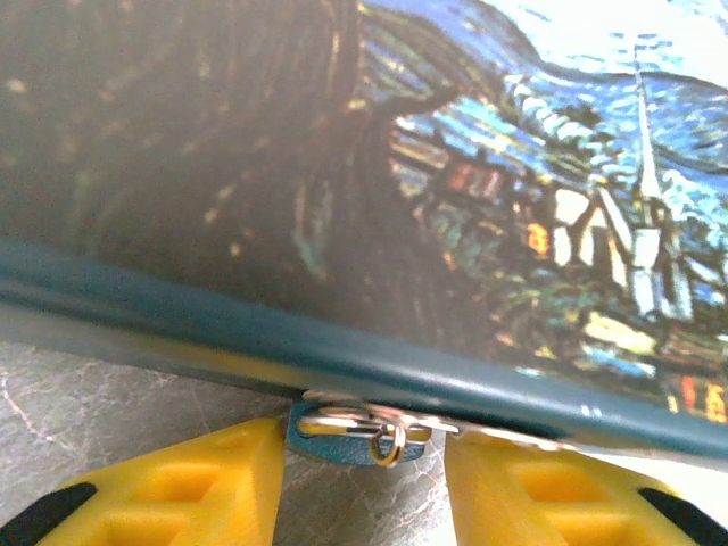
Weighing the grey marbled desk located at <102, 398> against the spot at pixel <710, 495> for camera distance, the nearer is the grey marbled desk located at <102, 398>.
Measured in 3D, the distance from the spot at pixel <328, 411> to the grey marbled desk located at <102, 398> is 5 centimetres.
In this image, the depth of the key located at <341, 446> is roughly 8 centimetres.
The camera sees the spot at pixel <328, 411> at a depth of 8 centimetres.
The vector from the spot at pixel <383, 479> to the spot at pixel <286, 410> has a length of 3 centimetres.
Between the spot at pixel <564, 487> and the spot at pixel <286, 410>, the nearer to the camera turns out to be the spot at pixel <564, 487>.
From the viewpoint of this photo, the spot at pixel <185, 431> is 9 centimetres away.
